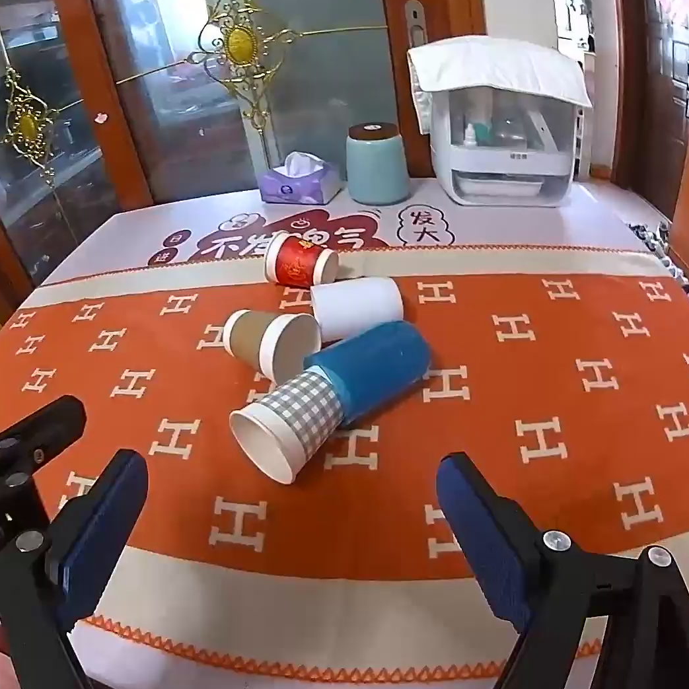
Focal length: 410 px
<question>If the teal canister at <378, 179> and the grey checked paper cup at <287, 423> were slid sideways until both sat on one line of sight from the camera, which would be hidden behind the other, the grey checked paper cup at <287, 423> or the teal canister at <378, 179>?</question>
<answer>the teal canister</answer>
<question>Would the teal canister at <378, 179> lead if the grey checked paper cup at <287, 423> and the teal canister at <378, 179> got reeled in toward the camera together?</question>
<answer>no</answer>
